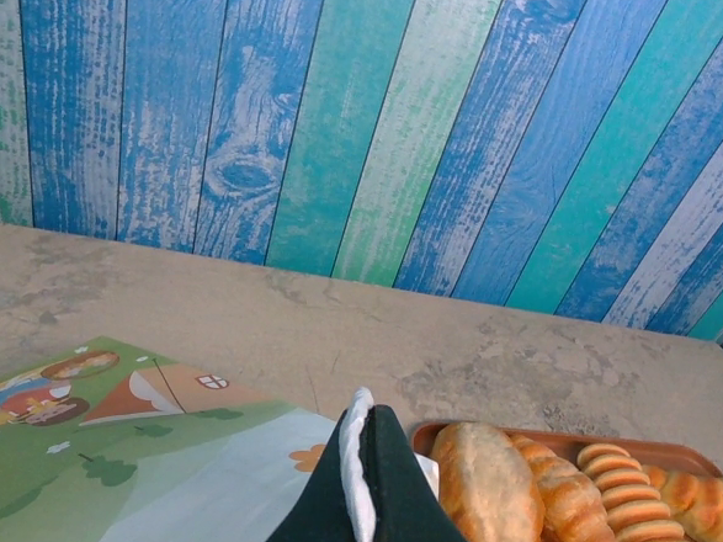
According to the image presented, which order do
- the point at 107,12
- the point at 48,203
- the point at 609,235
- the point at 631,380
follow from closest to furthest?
the point at 107,12 → the point at 48,203 → the point at 631,380 → the point at 609,235

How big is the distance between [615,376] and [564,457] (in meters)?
0.221

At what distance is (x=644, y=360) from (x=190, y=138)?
712 mm

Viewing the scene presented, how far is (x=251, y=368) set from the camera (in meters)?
0.488

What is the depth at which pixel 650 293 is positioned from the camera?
0.793 meters

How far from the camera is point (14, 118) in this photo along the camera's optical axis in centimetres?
52.0

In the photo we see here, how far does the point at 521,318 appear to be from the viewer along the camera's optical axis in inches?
28.28

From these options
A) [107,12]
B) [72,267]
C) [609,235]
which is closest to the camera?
[107,12]

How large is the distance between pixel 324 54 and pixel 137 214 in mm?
302

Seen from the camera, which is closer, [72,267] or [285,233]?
[72,267]

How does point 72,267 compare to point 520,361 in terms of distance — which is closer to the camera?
point 72,267

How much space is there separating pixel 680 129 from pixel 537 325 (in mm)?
328

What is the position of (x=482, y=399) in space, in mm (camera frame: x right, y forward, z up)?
(138, 549, -147)

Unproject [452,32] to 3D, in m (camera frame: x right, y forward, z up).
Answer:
(0.103, 0.535, 0.268)

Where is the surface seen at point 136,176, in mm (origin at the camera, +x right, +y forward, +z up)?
(-270, 574, 113)

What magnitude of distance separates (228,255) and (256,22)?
0.290 m

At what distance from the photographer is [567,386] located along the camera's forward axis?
615mm

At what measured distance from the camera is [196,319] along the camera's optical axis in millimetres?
524

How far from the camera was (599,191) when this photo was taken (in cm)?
67.4

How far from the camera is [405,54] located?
54.2cm

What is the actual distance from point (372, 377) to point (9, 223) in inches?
18.84

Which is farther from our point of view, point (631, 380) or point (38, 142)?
point (631, 380)

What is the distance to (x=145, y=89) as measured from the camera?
52.4 cm
